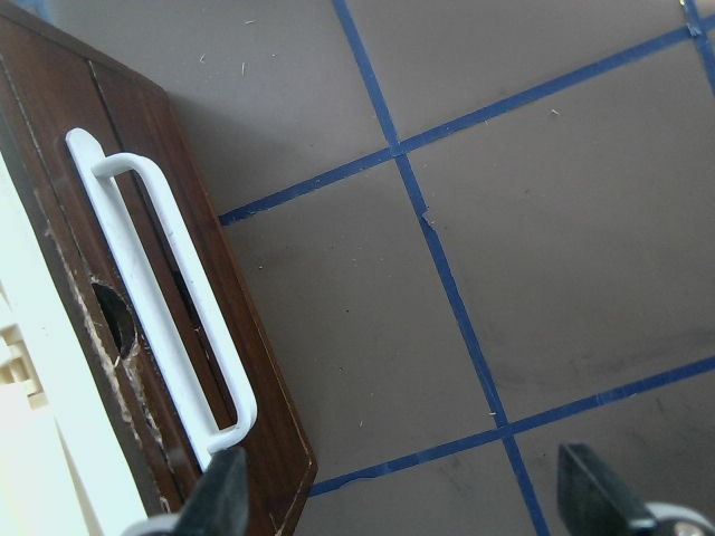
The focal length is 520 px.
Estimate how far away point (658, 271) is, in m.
0.393
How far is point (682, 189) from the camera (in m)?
0.387
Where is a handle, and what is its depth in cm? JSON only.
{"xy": [97, 168], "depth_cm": 26.6}
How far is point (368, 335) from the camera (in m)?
0.424
